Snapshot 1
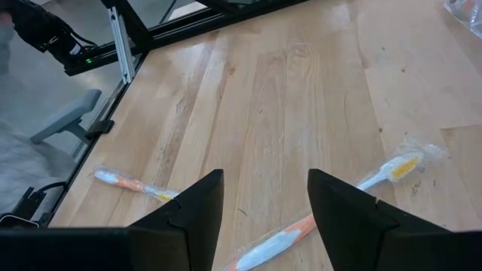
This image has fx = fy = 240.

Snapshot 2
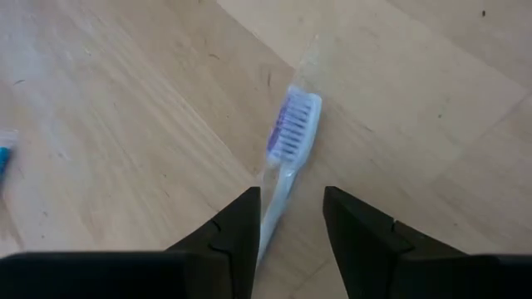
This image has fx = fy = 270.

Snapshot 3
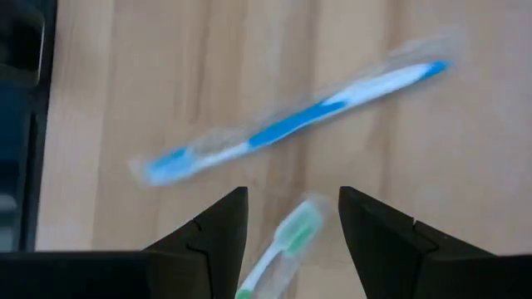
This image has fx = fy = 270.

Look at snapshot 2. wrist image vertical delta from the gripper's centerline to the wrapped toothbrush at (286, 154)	Up by 2 centimetres
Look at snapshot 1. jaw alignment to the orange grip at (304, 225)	Right by 4 centimetres, down by 9 centimetres
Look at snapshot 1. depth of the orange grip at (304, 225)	20 centimetres
